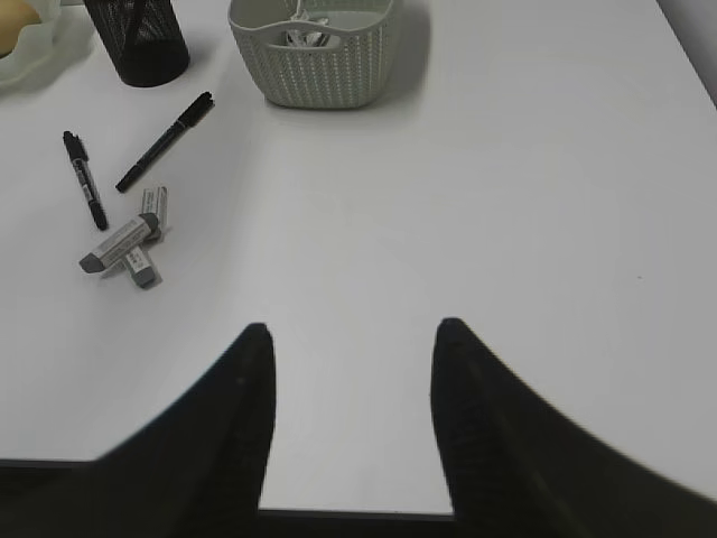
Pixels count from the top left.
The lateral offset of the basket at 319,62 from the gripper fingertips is 2.3 cm to the left.
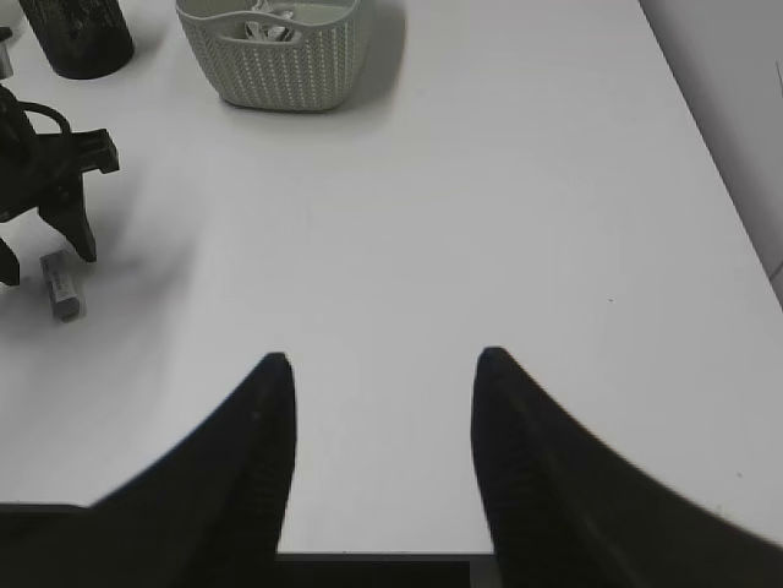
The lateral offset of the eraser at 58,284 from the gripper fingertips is 21.3 cm to the left.
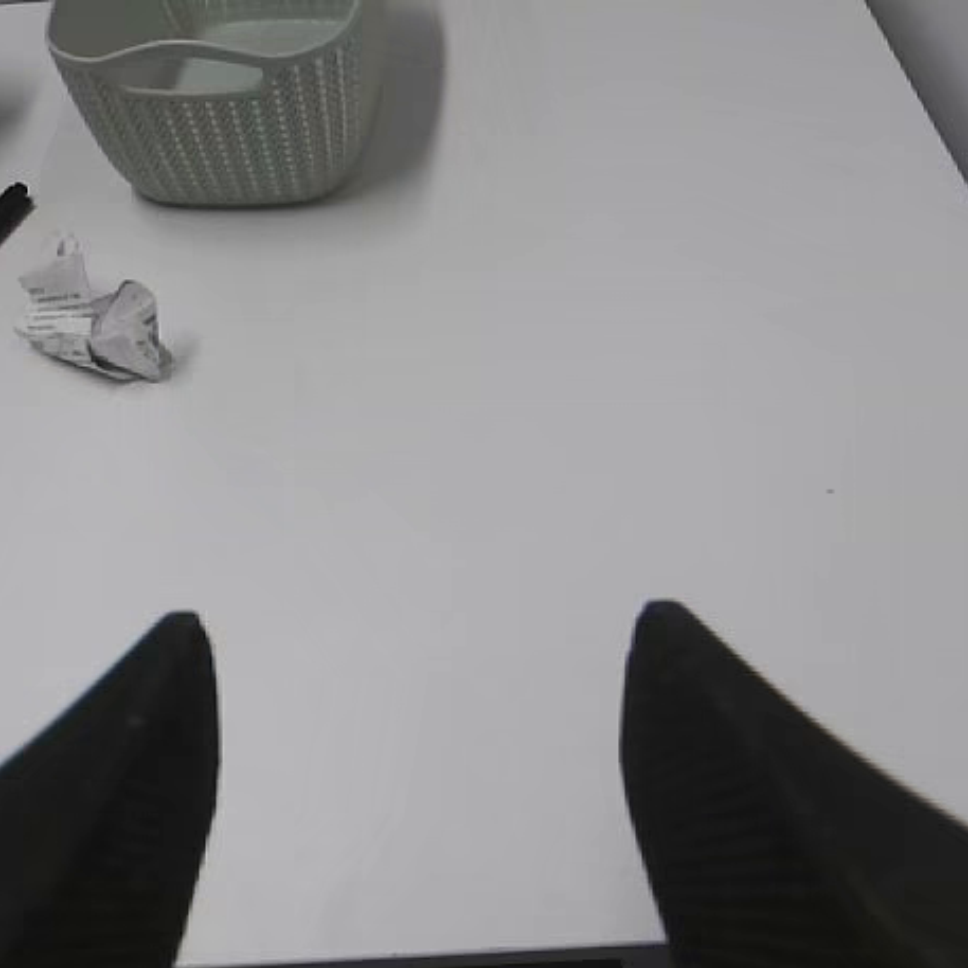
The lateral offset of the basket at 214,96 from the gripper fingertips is 8.6 cm to the left.
